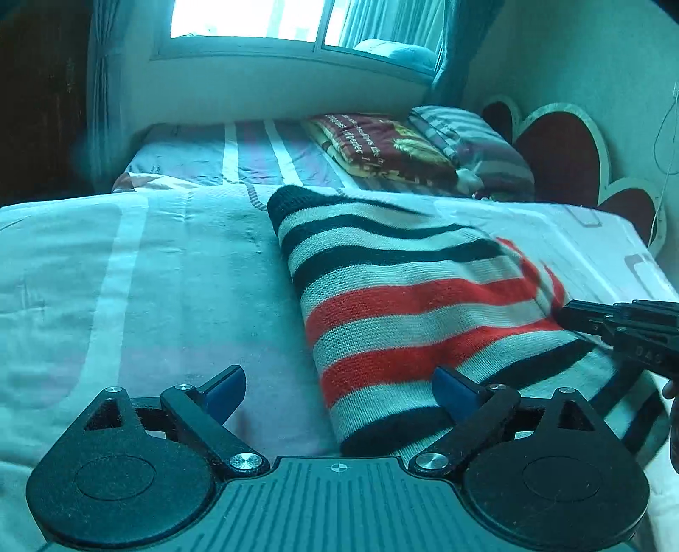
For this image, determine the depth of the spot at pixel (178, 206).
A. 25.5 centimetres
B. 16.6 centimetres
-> A. 25.5 centimetres
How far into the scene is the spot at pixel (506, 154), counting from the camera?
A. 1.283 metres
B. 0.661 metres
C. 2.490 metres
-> A. 1.283 metres
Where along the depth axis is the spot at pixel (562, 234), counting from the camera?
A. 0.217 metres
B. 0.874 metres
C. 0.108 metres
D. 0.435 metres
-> D. 0.435 metres
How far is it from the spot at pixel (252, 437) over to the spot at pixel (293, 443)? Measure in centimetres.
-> 2.1 centimetres
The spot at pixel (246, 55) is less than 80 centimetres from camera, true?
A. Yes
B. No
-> B. No
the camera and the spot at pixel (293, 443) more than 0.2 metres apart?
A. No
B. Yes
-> A. No
